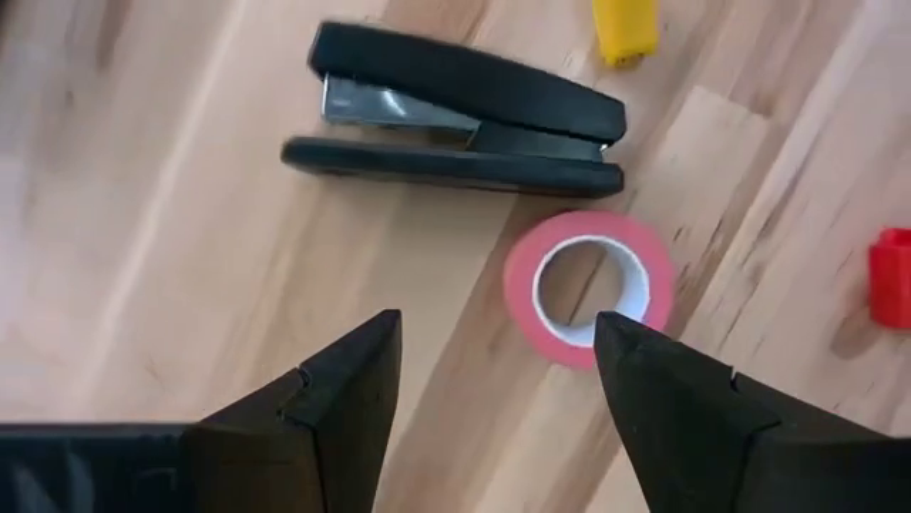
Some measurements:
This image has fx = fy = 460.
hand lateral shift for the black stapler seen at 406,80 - left 1.1 in
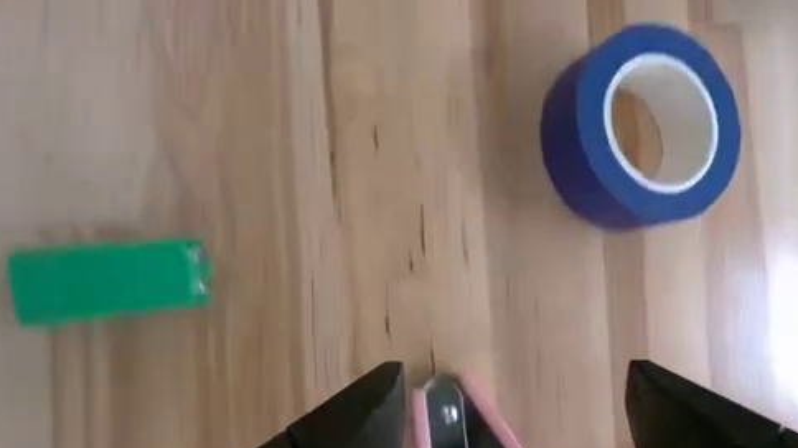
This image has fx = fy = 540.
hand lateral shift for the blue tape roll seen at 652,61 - right 1.7 in
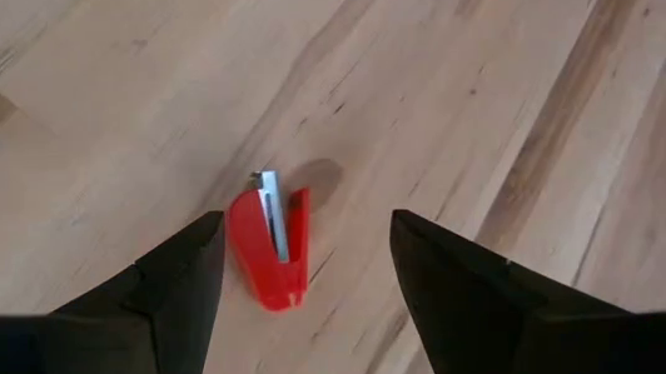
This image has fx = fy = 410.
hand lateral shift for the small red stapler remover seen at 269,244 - left 0.5 in
